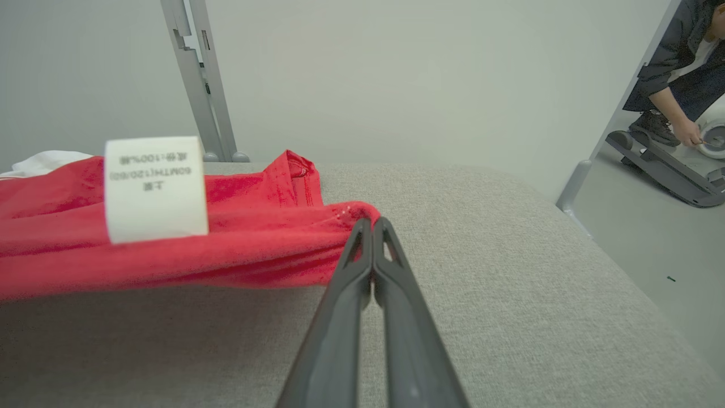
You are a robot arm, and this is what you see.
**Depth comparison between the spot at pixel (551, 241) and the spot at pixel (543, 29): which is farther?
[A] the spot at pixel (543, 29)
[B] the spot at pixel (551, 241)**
[A]

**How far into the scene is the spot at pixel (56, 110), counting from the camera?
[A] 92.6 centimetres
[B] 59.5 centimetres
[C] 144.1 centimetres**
[B]

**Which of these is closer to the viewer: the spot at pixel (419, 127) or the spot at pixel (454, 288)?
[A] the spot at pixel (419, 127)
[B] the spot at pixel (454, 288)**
[B]

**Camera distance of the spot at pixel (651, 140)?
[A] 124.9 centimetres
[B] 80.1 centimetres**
[A]

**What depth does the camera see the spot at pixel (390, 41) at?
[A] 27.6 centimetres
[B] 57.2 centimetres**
[B]

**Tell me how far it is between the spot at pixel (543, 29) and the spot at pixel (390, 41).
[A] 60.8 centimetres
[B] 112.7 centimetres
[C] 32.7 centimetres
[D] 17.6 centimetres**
[C]

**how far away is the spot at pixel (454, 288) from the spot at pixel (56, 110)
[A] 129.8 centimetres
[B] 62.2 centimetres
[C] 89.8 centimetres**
[C]

